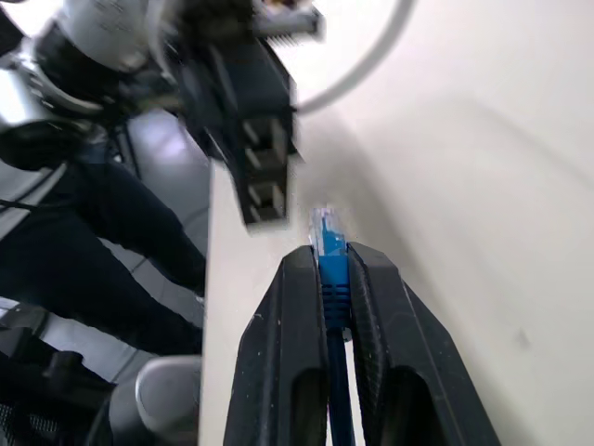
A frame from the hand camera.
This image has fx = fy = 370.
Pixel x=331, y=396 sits 3 in from the camera.
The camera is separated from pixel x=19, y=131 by 10 in.
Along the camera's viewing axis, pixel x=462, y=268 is 8 in out.
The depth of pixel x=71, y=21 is 8 in.
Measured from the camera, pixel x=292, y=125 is 5 in away.
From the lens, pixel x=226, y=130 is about 5 in away.
